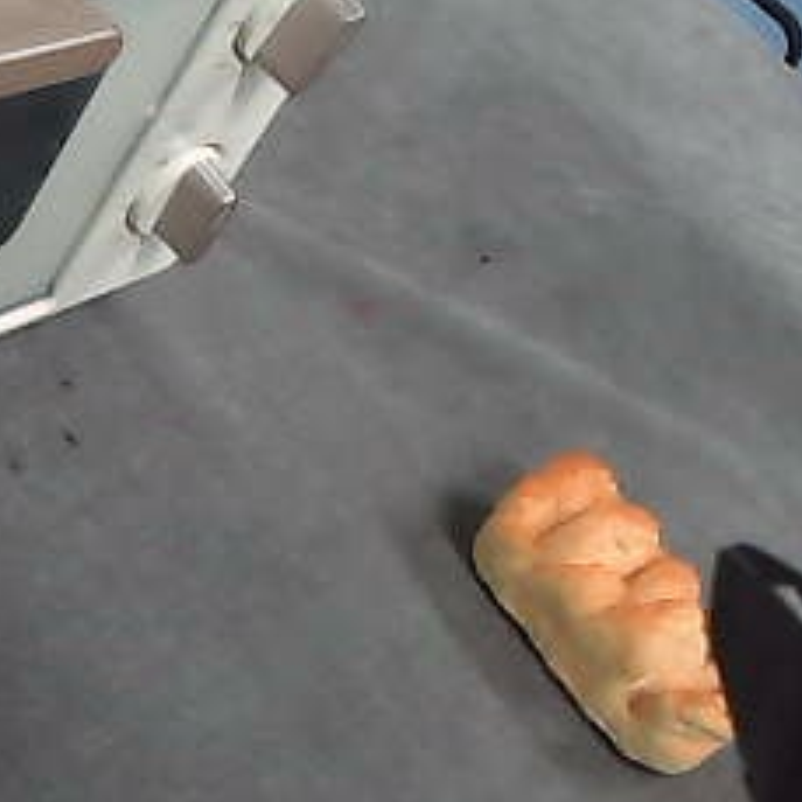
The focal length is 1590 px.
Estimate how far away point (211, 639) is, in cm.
48.0
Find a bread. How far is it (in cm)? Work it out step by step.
Location: (572, 558)
Edges: (550, 669), (687, 560)
Span in the image = √((687 - 550)² + (669 - 560)²) = 175 px
True span ≈ 5.8 cm
Depth = focal length × true span / span in the image = 1590 × 5.8 / 175 = 52.7 cm
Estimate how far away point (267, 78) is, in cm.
47.3
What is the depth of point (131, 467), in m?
0.513
